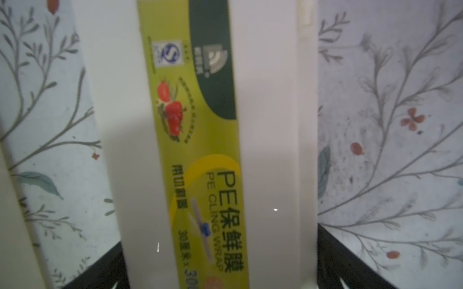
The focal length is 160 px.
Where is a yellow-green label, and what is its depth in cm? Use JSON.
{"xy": [185, 29], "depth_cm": 5.4}
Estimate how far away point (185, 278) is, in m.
0.069
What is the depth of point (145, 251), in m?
0.067
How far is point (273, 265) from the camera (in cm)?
6.9
